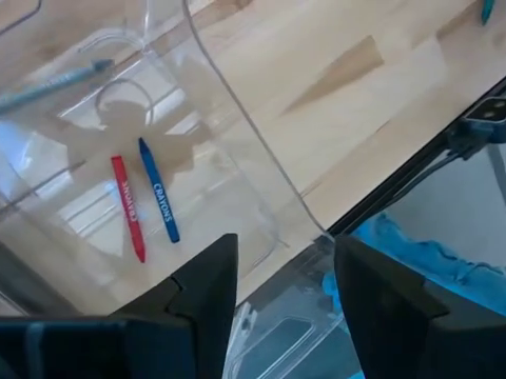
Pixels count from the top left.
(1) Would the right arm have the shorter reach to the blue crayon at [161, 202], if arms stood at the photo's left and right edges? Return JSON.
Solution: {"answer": "no"}
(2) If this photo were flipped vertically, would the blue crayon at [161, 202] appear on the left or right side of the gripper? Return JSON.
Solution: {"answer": "left"}
